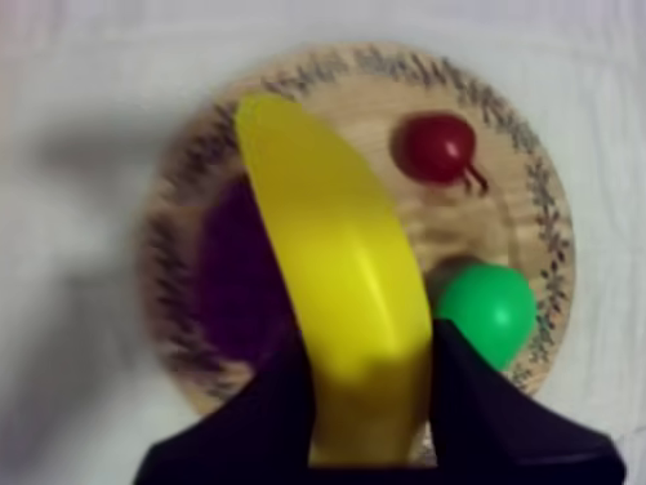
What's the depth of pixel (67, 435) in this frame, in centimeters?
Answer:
About 33.4cm from the camera.
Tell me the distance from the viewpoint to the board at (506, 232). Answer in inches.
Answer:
The camera is 14.3in from the board at (506, 232).
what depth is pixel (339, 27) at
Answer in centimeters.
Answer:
I'd say 35.2cm.
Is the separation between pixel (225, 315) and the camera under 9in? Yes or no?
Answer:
No
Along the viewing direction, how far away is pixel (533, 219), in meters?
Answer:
It's about 0.364m away.
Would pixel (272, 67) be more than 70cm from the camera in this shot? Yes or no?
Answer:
No
